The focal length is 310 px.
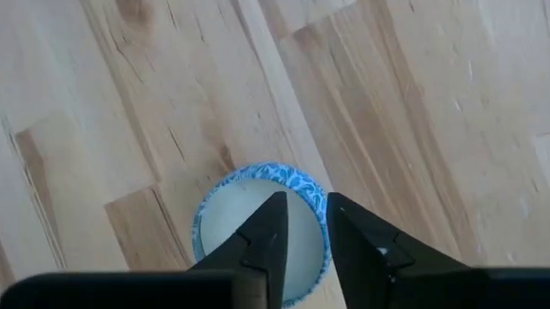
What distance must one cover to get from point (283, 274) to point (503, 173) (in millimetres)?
113

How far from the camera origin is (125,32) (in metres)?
0.174

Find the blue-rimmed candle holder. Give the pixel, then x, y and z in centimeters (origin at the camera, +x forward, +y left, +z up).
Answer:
(222, 228), at (13.2, 2.2, -3.1)

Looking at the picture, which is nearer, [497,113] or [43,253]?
[497,113]

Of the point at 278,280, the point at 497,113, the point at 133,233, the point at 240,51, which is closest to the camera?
the point at 278,280

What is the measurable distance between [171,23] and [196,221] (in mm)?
108

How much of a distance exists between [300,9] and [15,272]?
9.75 inches

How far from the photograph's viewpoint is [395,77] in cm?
14.1

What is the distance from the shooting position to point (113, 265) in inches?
7.50

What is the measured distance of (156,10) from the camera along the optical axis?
0.168 metres

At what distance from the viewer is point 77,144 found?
189 millimetres

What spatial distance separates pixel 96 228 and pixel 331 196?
0.160 metres

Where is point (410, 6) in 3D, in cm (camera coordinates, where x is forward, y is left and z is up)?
(13.6, -6.1, 6.7)

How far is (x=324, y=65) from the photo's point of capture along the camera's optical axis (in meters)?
0.148

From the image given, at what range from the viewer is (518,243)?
13.4cm

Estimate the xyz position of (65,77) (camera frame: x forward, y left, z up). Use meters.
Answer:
(0.187, 0.126, 0.047)

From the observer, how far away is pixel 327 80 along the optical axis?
149mm

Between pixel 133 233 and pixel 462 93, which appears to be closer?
pixel 462 93
